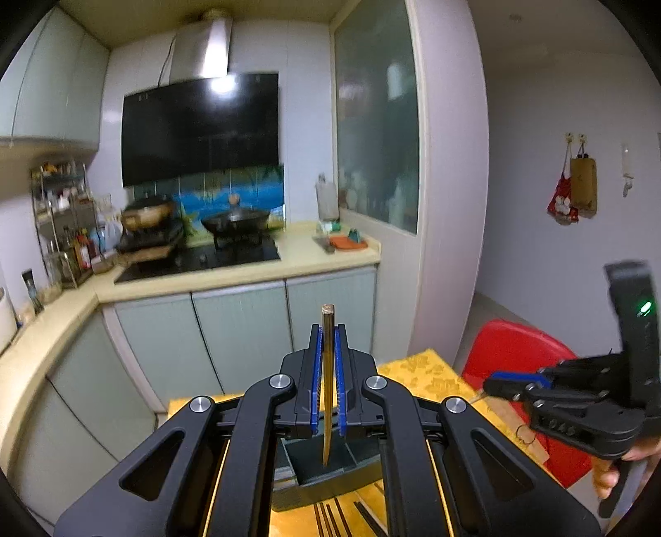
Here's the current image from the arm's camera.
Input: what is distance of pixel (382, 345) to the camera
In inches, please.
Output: 43.0 in.
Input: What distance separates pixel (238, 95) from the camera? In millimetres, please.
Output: 963 mm.
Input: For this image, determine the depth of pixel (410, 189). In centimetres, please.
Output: 77.0 cm.
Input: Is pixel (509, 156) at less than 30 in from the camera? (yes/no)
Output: No.
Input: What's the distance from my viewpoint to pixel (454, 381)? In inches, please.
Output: 19.5 in.
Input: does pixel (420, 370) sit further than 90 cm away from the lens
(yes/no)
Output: No.
